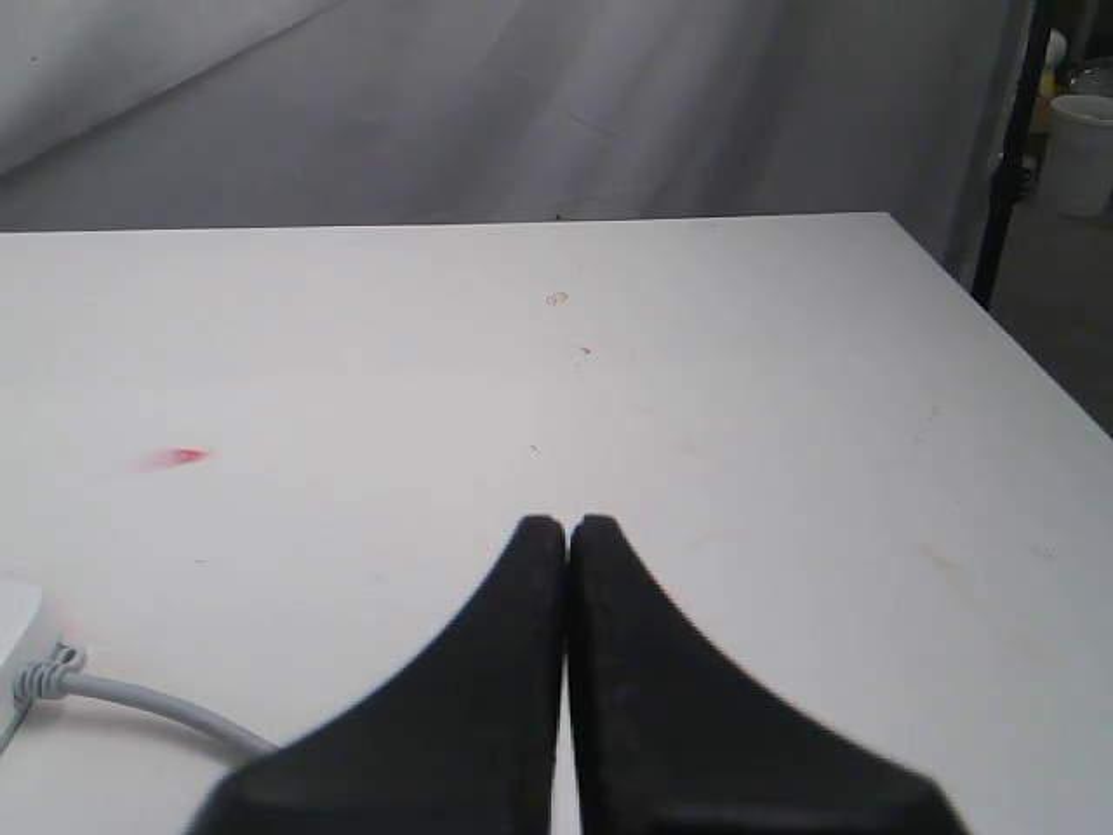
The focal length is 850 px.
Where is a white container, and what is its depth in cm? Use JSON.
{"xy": [1082, 155], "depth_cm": 249.7}
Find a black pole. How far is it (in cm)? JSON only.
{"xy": [1013, 157], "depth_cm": 91.0}
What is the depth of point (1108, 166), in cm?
249.8
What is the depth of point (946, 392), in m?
0.479
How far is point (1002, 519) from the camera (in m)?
0.393
